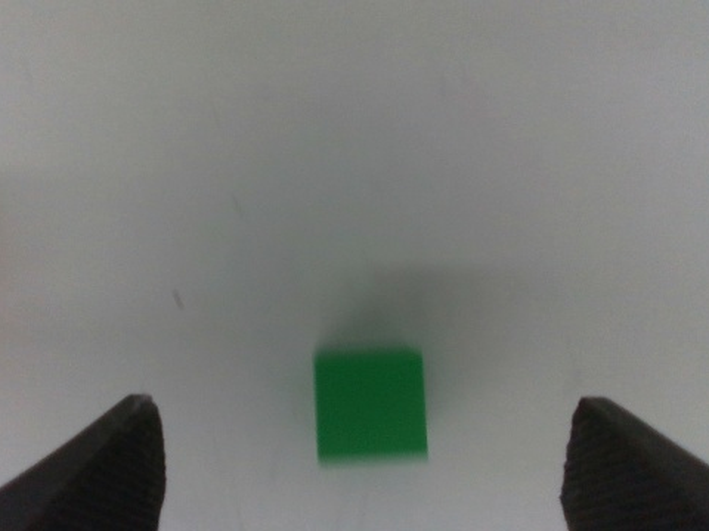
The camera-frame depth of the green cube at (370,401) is 0.30 metres.
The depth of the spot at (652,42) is 0.36 metres.
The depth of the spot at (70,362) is 0.34 metres.
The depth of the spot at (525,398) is 0.35 metres.
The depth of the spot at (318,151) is 0.35 metres.
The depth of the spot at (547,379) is 0.35 metres.
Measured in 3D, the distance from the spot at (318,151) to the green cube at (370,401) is 0.14 metres.
